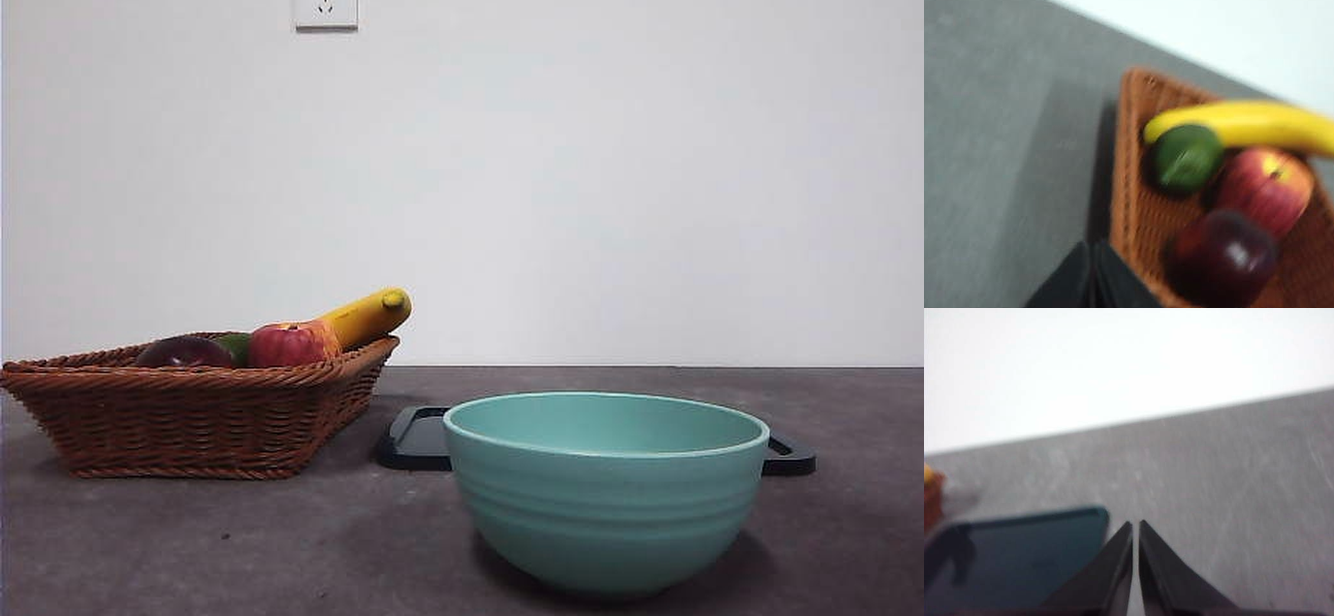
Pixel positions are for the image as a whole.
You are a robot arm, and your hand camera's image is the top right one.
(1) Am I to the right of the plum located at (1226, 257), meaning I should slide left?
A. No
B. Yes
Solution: A.
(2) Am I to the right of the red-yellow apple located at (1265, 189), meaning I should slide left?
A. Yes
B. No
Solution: B.
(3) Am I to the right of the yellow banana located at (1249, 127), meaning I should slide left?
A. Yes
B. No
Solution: B.
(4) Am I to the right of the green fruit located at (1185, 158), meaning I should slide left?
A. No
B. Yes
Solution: A.
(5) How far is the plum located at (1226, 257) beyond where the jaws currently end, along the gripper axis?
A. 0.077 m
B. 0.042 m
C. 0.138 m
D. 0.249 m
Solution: C.
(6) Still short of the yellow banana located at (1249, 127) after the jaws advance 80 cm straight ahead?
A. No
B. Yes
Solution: A.
